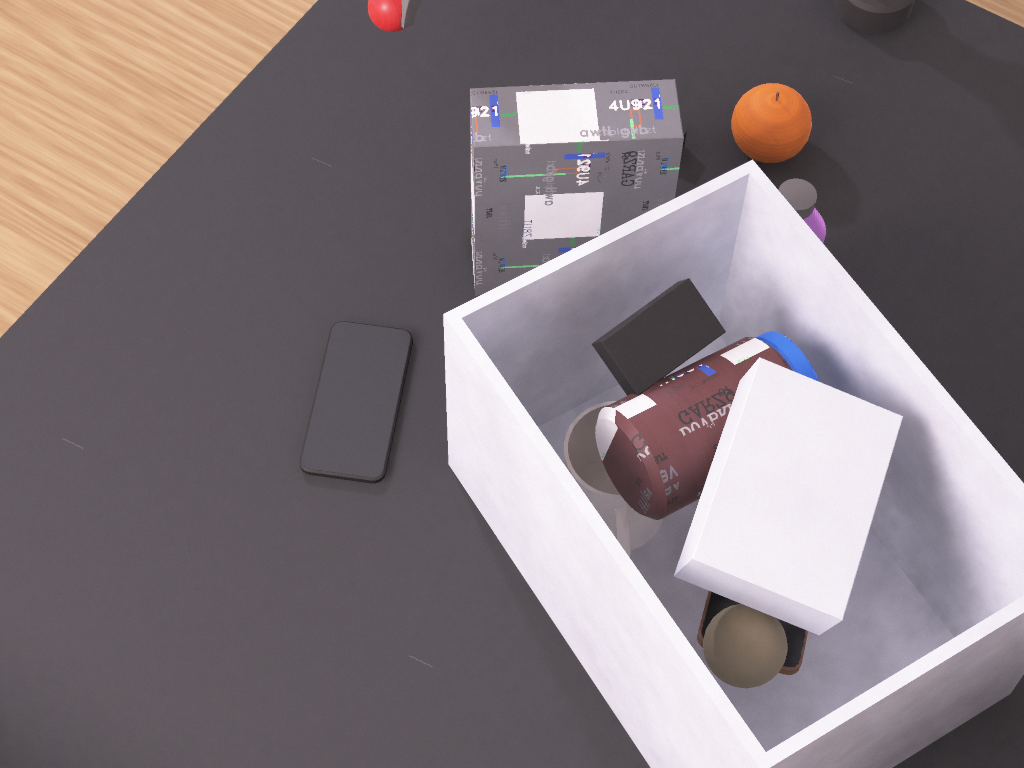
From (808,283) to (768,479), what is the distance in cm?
18.4

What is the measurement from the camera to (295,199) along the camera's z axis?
5.208 ft

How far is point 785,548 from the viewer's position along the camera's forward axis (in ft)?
3.940

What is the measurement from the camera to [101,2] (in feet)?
8.198

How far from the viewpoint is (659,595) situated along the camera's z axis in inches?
55.13

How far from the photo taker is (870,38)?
1.688m

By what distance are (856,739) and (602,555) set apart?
201mm

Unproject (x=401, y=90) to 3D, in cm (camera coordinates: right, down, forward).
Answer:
(-9.9, -26.3, 165.0)

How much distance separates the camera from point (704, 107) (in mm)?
1645

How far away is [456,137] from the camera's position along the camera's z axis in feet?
5.328

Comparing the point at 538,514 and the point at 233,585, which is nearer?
the point at 538,514

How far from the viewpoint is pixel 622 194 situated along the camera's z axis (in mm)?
1430

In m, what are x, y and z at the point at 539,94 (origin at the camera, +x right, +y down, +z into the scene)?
(0.021, -0.218, 1.391)

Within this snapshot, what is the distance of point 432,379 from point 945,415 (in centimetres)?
44.0

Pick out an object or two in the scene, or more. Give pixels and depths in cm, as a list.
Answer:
- ball [744, 646]: 122.3 cm

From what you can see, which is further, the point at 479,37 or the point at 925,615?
the point at 479,37

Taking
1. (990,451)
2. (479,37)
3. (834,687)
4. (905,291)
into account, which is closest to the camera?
(990,451)

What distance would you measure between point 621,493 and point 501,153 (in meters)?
0.269
